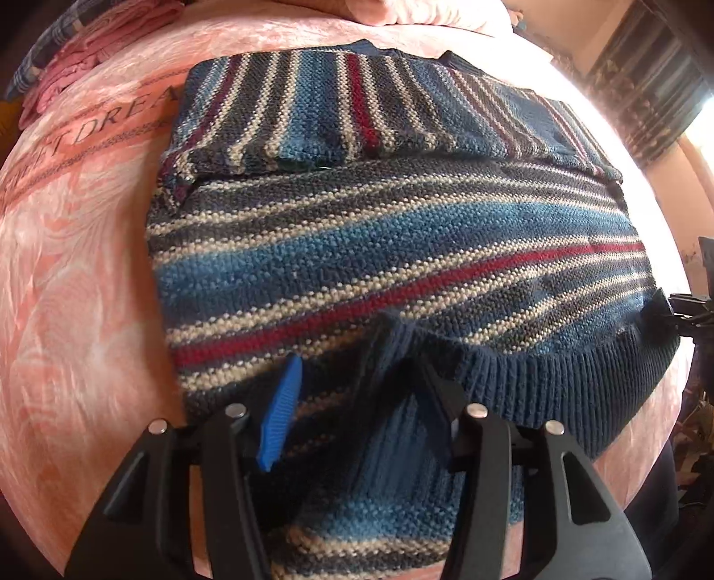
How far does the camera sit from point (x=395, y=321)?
Around 12.4 cm
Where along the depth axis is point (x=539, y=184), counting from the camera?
Around 19.5 cm
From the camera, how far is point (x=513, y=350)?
Around 14.1 cm
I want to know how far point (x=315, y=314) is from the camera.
Around 12.5 cm
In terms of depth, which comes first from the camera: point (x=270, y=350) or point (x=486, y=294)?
Point (x=270, y=350)
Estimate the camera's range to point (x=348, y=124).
Around 15.6 cm
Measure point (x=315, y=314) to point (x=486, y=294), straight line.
Around 9.5 cm
